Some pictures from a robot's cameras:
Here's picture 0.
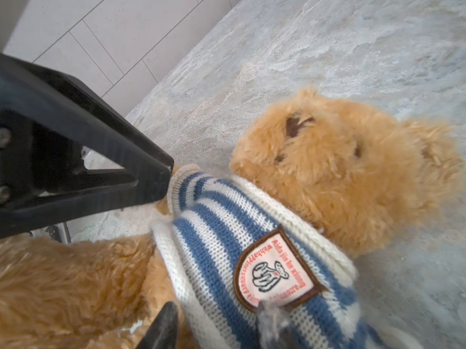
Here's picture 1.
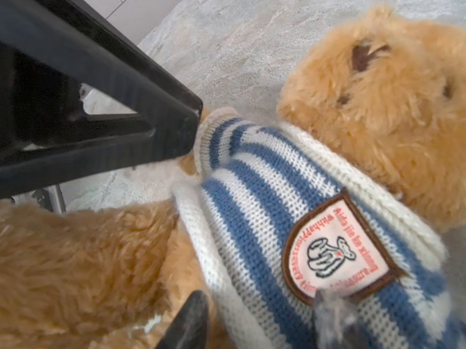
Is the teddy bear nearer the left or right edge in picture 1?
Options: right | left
right
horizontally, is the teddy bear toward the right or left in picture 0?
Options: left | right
right
